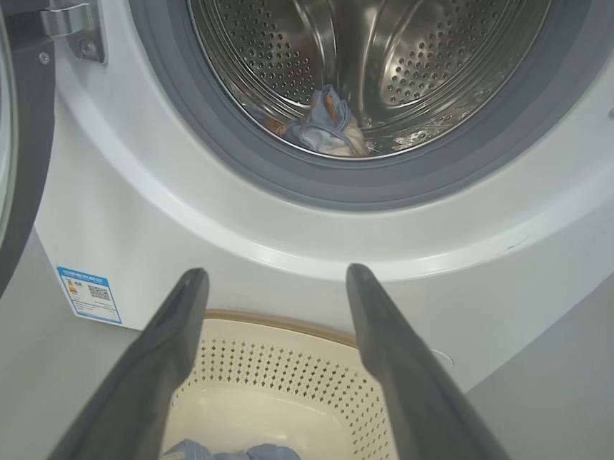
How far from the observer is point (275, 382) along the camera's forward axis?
0.476m

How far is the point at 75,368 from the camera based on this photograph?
45.0 cm

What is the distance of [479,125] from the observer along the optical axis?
0.932 feet

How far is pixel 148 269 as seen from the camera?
15.48 inches

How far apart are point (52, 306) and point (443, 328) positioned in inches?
21.18

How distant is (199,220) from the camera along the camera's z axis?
1.138ft

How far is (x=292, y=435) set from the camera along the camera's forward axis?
45.3 centimetres

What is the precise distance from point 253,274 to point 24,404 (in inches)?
13.03

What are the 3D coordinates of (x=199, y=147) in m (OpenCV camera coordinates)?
(-0.094, -0.071, 0.298)

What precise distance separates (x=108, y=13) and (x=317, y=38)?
33.7cm

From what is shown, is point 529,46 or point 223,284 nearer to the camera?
point 529,46

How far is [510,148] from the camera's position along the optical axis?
27.2 cm

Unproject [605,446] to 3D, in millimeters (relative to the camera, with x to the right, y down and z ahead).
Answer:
(439, 320, 536)

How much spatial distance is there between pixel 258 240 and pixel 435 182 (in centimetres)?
17.8

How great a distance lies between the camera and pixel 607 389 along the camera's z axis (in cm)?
61.0

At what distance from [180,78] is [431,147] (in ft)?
0.713

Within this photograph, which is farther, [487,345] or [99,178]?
[487,345]

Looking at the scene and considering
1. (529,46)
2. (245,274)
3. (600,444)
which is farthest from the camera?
(600,444)

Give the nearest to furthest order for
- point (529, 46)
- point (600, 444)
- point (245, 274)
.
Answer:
point (529, 46)
point (245, 274)
point (600, 444)

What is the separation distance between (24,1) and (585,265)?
1.529 feet

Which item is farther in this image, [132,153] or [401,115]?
[401,115]

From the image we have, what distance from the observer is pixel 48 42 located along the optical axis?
20.5cm

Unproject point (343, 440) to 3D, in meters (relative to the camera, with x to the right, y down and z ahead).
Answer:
(0.044, 0.260, 0.446)
